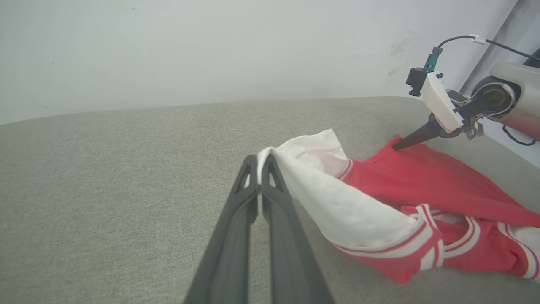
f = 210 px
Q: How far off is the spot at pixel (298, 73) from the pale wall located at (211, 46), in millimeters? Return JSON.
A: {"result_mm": 275}
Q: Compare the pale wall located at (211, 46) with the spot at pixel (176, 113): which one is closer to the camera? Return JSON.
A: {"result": "spot at pixel (176, 113)"}
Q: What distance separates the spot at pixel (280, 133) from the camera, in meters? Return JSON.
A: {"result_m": 0.361}
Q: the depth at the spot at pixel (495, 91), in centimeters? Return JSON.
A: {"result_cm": 24.1}
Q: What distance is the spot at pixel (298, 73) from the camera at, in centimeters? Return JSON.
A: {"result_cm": 66.0}
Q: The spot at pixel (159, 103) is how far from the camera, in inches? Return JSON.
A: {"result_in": 22.9}
